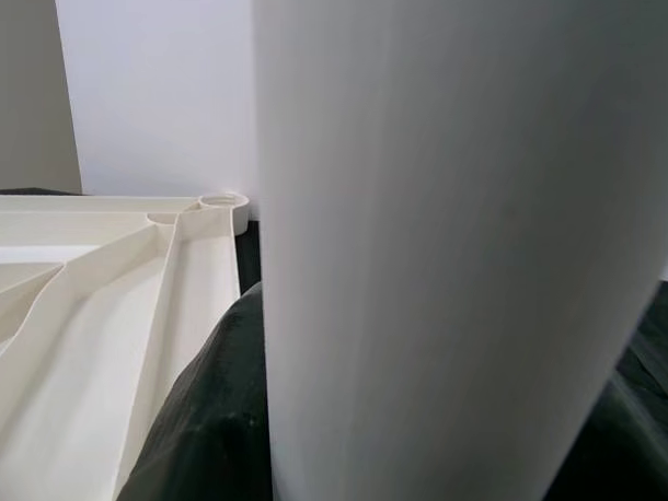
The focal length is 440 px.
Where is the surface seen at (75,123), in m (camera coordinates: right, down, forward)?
(-0.334, -0.165, 0.569)

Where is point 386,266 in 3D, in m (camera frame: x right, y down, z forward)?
(0.006, 0.002, 0.051)

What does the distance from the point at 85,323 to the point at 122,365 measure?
2.21 inches

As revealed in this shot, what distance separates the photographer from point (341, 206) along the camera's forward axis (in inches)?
2.00

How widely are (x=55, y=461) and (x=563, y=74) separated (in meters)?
0.242

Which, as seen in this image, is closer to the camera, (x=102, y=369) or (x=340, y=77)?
(x=340, y=77)

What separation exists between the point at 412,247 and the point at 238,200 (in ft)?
1.771

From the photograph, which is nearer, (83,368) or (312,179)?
(312,179)

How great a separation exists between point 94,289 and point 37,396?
4.91 inches

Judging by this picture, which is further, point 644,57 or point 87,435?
point 87,435

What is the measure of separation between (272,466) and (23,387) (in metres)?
0.237

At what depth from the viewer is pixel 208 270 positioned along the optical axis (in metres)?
0.396

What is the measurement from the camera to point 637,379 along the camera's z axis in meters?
0.344

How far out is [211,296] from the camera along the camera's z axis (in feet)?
1.148

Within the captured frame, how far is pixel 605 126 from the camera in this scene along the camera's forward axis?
4.3cm

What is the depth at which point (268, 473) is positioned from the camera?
6.2 centimetres

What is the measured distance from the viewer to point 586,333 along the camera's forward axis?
0.054 m

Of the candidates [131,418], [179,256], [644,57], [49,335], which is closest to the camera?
[644,57]

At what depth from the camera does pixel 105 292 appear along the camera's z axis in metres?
0.344

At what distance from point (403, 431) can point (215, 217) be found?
1.540 ft

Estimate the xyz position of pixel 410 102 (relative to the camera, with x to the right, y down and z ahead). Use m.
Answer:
(0.008, -0.015, 0.044)

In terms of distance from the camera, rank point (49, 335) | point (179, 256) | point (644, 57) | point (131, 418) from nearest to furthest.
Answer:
1. point (644, 57)
2. point (131, 418)
3. point (49, 335)
4. point (179, 256)

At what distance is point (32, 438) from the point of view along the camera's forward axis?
0.687ft
